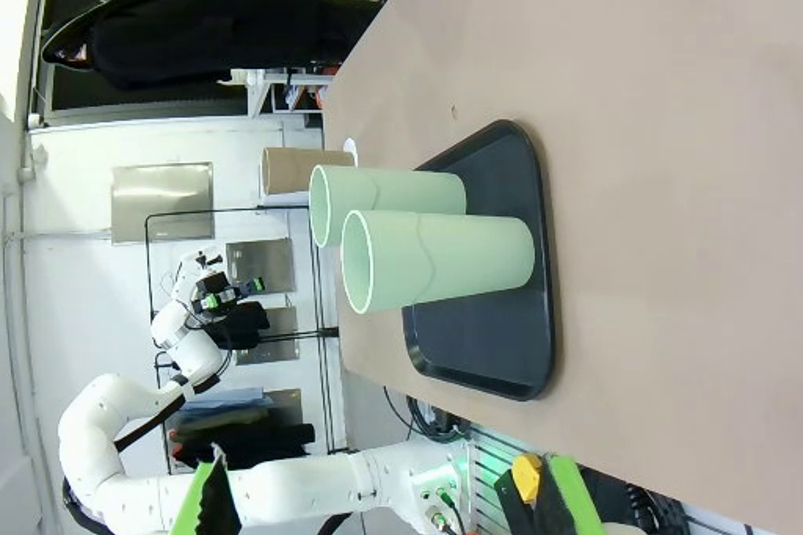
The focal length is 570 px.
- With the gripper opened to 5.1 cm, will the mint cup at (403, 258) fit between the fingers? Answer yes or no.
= no
